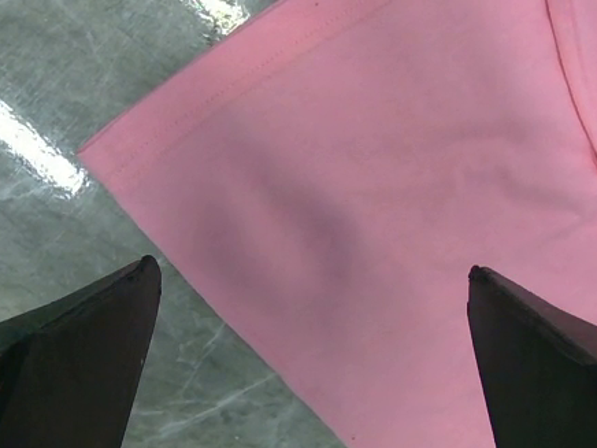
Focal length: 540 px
Prompt: The pink cloth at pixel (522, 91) is on the left or the right of the end effector?
Response: Right.

Prompt: Determine the axial distance between the fingertips and the pink cloth. Give it in centimeters.
Response: Around 13.3 centimetres.

